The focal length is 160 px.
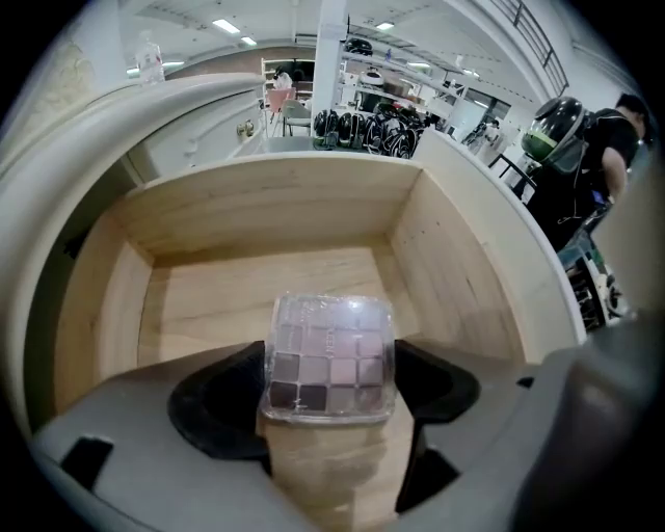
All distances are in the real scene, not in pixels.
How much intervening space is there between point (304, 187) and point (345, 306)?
0.085 metres

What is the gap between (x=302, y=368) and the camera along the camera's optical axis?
80 millimetres

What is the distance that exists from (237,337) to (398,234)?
0.537 ft

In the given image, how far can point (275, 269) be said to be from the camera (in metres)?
0.133

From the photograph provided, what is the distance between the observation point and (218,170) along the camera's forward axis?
77mm

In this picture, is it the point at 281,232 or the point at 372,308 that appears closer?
the point at 372,308

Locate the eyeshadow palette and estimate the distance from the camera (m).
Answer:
(330, 354), 0.085 m

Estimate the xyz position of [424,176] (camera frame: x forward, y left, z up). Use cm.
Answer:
(10.0, -7.1, 6.9)

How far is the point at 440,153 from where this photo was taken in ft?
0.275

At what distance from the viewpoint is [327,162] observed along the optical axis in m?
0.089

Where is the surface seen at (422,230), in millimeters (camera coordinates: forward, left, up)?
(112, -72, 28)

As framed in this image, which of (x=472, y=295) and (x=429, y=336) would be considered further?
(x=429, y=336)

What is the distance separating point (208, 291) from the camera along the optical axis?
0.381 ft

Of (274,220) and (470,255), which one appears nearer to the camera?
(470,255)

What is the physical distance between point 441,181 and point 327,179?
0.079m

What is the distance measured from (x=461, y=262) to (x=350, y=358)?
0.090m

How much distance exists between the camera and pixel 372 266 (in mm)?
145

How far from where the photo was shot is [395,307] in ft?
0.419
